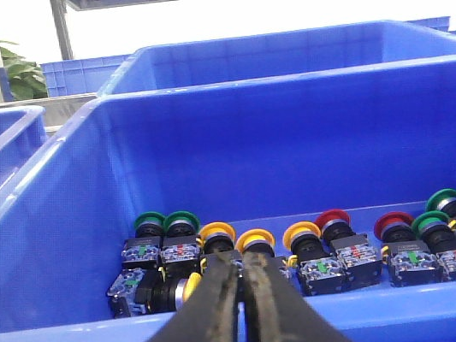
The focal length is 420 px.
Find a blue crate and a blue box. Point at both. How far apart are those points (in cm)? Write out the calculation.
Blue crate: at (172, 66), depth ≈ 72.8 cm
Blue box: at (69, 77), depth ≈ 144.1 cm
Gap in the image plane ≈ 49.0 cm
Depth gap = 144.1 - 72.8 = 71.3 cm
Straight-line distance = sqrt(gap in the image plane^2 + depth gap^2) = sqrt(49.0^2 + 71.3^2) = 86.5 cm
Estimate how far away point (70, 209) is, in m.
0.308
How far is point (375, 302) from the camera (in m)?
0.141
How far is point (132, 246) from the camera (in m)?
0.410
